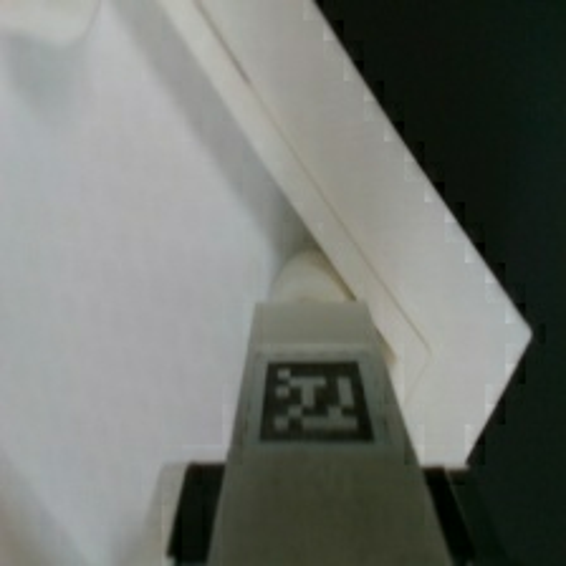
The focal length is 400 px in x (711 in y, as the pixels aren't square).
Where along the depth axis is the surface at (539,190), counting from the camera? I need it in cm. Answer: 13.7
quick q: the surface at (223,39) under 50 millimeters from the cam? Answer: no
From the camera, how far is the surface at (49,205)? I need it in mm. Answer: 152
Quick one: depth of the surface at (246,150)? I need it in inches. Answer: 5.6
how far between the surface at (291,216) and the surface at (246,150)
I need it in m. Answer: 0.021
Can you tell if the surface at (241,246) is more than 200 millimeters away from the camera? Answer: no
